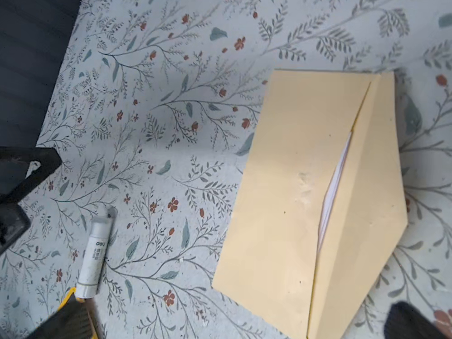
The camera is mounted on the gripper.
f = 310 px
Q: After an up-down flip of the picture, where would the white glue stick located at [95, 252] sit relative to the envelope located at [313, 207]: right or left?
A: Left.
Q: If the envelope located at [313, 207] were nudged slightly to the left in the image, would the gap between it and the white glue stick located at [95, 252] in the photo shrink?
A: Yes.
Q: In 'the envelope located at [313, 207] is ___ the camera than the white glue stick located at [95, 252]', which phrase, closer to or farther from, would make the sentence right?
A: Closer to.
